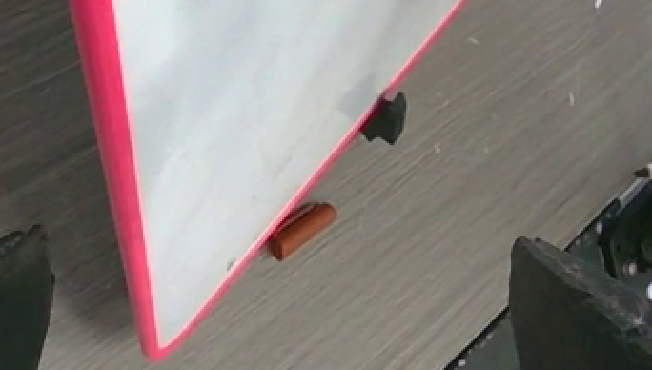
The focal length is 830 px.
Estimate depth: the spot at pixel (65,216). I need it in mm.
339

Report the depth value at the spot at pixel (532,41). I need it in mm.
571

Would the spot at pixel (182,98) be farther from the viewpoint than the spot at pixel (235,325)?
No

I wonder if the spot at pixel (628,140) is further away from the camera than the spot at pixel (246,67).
Yes

